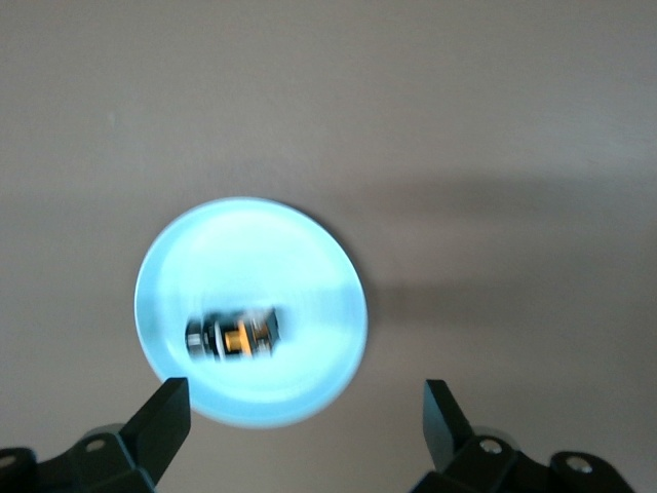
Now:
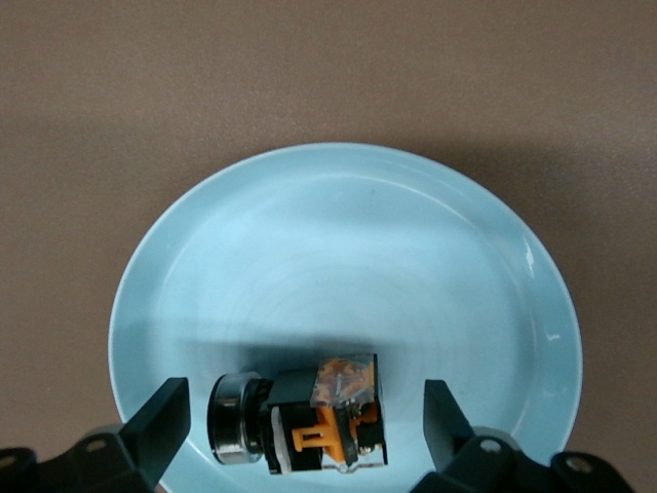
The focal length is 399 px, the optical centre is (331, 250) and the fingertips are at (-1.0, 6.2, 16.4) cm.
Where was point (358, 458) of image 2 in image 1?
[258, 353]
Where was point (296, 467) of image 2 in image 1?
[227, 359]
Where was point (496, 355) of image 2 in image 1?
[333, 306]
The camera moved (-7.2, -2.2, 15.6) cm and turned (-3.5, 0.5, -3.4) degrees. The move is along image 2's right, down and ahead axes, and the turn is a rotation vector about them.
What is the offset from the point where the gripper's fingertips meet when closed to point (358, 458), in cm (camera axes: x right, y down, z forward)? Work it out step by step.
In image 1: (258, 353)
Lens distortion: small
Without the rotation = (258, 353) rotated by (3.5, -0.5, 3.4) degrees = (250, 323)
Parallax in y = 323 - 458 = -135 px
Pixels from centre = 323 - 250 = 73 px
Depth = (focal length * move down - pixels from centre * move ahead) / parallax = (399 * (-2.2) - 73 * 15.6) / (-135) = (-877.8 - 1138.8) / (-135) = -2016.6 / (-135) = 14.9 cm
Right of the camera = (x - centre x) * depth / focal length = (358 - 331) * 14.9 / 399 = 1.0 cm
Down from the camera = (y - centre y) * depth / focal length = (458 - 250) * 14.9 / 399 = 7.8 cm
Offset = (right, down, depth) - fingertips = (1.0, 7.8, 14.9) - (-1.0, 6.2, 16.4) = (2.0, 1.6, -1.5) cm
Would the fingertips close on that exact spot? maybe
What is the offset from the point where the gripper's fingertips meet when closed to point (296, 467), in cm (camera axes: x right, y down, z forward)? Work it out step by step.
In image 1: (227, 359)
Lens distortion: small
Without the rotation = (227, 359) rotated by (3.5, -0.5, 3.4) degrees = (219, 327)
Parallax in y = 327 - 467 = -140 px
Pixels from centre = 327 - 250 = 77 px
Depth = (focal length * move down - pixels from centre * move ahead) / parallax = (399 * (-2.2) - 77 * 15.6) / (-140) = (-877.8 - 1201.2) / (-140) = -2079 / (-140) = 14.8 cm
Right of the camera = (x - centre x) * depth / focal length = (296 - 331) * 14.8 / 399 = -1.3 cm
Down from the camera = (y - centre y) * depth / focal length = (467 - 250) * 14.8 / 399 = 8.0 cm
Offset = (right, down, depth) - fingertips = (-1.3, 8.0, 14.8) - (-1.0, 6.2, 16.4) = (-0.3, 1.8, -1.6) cm
Would the fingertips close on that exact spot? no
